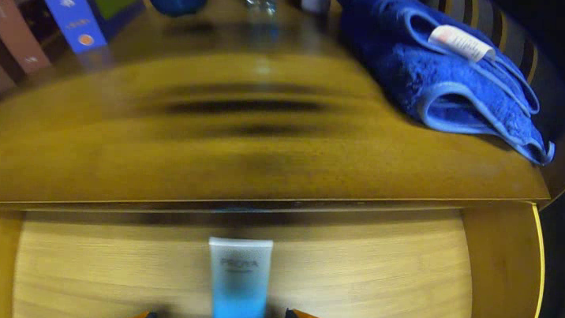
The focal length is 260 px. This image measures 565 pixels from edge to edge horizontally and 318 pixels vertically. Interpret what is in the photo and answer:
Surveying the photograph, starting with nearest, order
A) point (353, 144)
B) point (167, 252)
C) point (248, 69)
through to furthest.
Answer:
1. point (353, 144)
2. point (248, 69)
3. point (167, 252)

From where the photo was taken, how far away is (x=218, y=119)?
0.392 feet

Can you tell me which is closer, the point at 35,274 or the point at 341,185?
the point at 341,185

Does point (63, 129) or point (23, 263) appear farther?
point (23, 263)

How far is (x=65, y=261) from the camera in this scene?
15.0 centimetres

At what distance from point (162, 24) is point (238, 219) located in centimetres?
23.1

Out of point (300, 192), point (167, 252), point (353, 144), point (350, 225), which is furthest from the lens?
point (350, 225)

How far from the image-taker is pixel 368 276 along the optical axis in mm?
186

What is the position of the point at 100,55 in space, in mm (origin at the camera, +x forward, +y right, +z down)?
(168, -144, -116)

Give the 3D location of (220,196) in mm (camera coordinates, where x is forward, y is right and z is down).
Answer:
(93, -23, 16)

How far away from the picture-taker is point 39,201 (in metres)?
0.079

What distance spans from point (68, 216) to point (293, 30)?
11.22 inches

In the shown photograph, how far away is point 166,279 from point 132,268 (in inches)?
1.23

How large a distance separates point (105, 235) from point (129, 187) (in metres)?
0.133

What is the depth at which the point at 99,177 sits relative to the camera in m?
0.093

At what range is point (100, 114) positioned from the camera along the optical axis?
118mm

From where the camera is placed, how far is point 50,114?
0.389ft

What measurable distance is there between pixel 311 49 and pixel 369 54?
45 mm

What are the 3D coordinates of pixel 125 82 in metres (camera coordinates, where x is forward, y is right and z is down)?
(0.139, -0.094, -0.063)

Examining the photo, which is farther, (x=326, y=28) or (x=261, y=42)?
(x=326, y=28)

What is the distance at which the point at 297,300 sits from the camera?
169mm

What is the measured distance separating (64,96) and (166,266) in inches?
6.71

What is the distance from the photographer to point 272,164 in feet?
0.345
